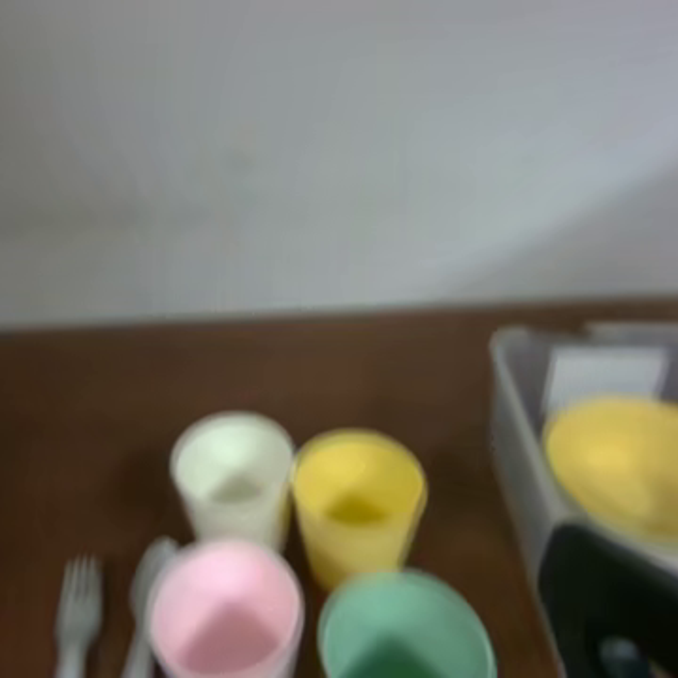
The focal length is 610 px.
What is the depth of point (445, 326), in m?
0.629
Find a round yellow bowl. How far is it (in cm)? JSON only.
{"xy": [660, 473], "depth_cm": 41.7}
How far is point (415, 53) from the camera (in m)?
0.522
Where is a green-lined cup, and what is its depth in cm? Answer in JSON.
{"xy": [400, 624], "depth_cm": 32.4}
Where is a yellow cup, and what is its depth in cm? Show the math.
Location: (358, 473)
Edges: (299, 518), (424, 485)
Apparent size = √((424 − 299)² + (518 − 485)²) = 129 px
Actual size ≈ 7.7 cm
Depth = focal length × actual size / apparent size = 610 × 7.7 / 129 = 36.4 cm
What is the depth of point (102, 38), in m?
0.517
